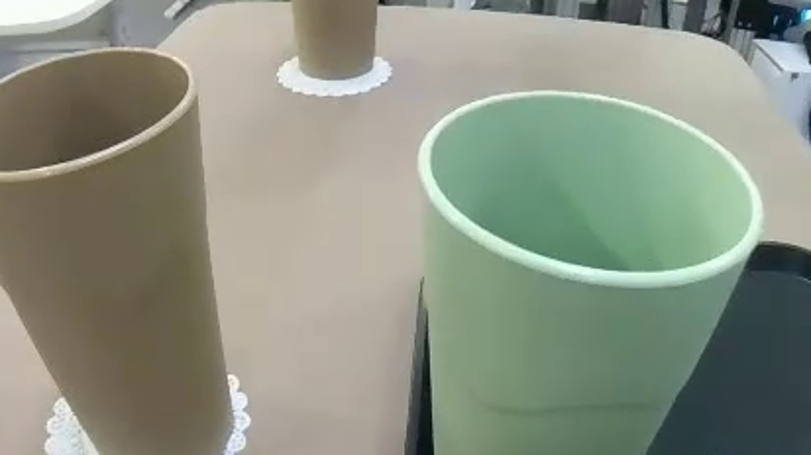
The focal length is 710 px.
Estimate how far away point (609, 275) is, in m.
0.141
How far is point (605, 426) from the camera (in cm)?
17.6
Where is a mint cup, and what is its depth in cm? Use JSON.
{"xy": [594, 230], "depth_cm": 22.7}
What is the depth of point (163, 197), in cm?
19.2
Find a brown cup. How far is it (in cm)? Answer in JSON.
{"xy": [122, 295], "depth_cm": 19.7}
